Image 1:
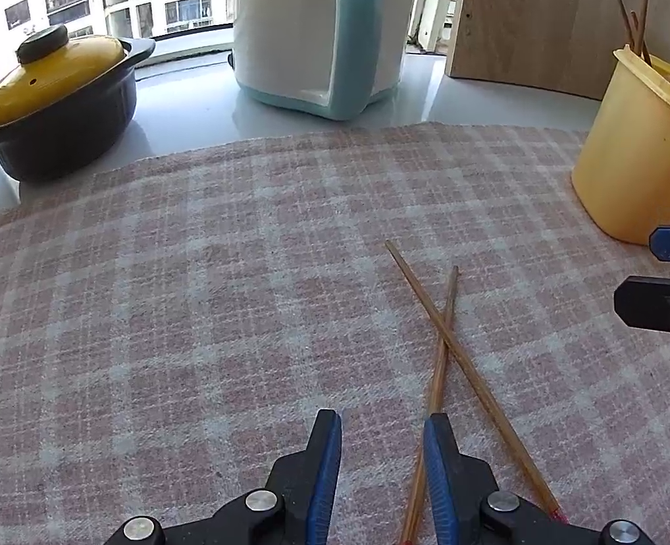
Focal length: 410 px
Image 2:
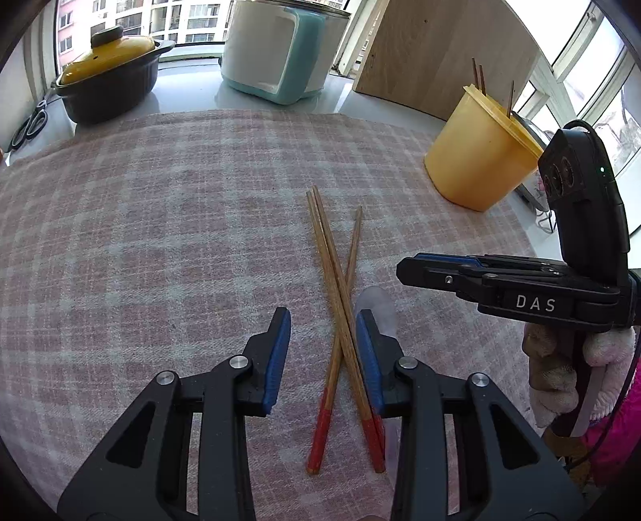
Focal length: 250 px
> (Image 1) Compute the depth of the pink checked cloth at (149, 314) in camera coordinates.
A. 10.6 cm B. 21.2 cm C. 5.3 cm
B
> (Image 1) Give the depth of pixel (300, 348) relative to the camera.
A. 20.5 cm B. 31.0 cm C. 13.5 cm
A
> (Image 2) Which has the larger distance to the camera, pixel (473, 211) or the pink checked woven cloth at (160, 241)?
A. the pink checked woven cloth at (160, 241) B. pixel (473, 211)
B
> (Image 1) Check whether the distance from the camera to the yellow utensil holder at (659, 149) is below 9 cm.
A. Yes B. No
B
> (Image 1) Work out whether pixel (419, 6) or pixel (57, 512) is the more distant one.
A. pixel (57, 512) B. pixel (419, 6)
B
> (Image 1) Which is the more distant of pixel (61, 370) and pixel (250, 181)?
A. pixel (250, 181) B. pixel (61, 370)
A
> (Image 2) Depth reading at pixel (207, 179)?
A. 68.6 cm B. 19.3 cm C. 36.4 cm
B
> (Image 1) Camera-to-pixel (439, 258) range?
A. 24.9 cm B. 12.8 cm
A
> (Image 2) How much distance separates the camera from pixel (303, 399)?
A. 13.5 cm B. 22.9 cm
A
